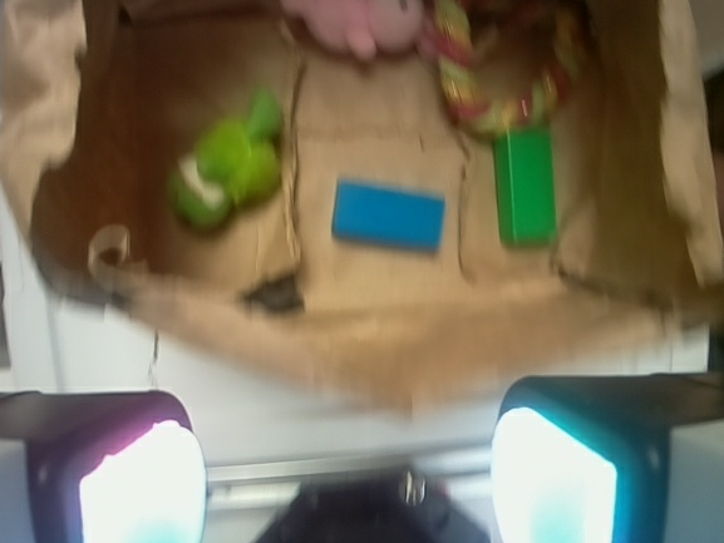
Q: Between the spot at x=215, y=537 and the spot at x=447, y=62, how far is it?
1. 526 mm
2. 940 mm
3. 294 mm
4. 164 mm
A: 3.
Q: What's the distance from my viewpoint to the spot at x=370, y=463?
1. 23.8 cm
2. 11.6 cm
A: 1.
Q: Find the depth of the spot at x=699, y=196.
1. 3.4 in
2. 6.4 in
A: 2.
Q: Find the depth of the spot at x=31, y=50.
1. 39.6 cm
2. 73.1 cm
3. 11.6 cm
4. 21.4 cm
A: 3.
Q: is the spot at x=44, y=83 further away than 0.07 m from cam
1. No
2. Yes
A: 2.
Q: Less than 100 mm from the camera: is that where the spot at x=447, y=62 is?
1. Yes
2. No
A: 2.
